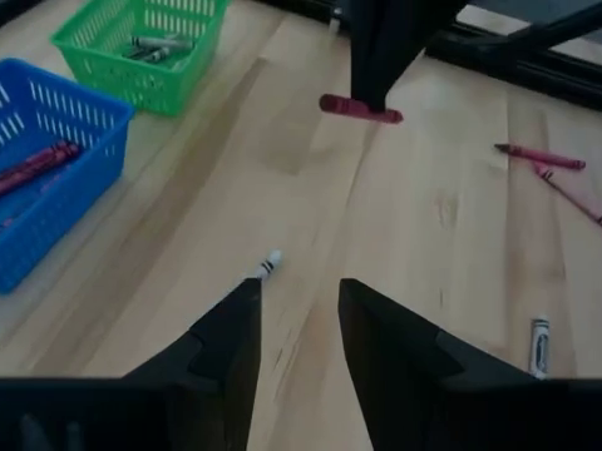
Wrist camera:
With respect to the gripper's fingertips, which is closer: the dark pink crayon at x=516, y=150 or the blue basket at x=18, y=108?
blue basket

Can you tell me whether the green basket at x=154, y=87 is within 70 cm of the gripper's fingertips in a straight line? Write 1 for yes and 0 for no.
1

